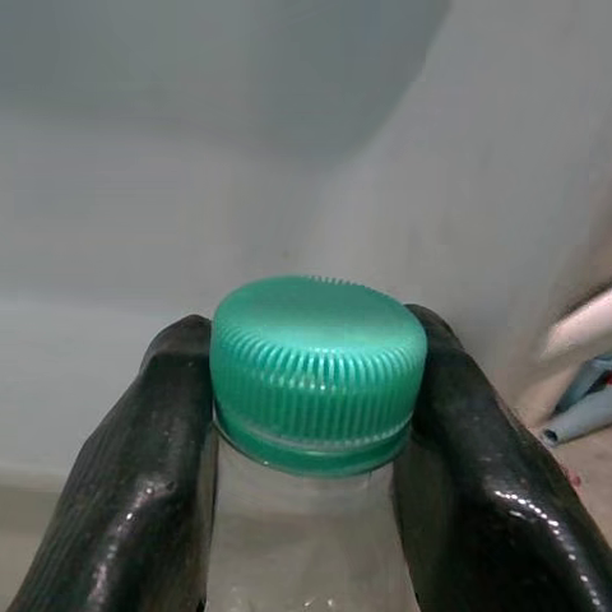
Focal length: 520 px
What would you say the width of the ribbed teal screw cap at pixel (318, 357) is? around 2.8 centimeters
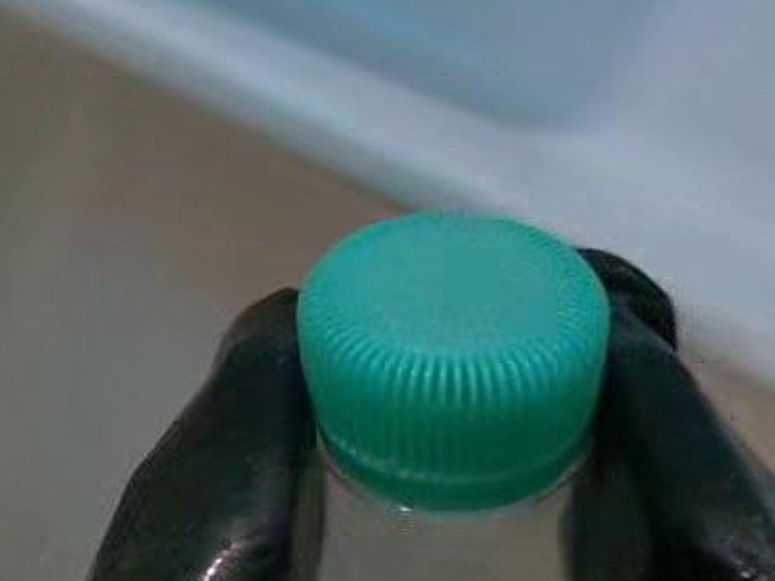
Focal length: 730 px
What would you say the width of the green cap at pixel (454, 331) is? around 2.8 centimeters
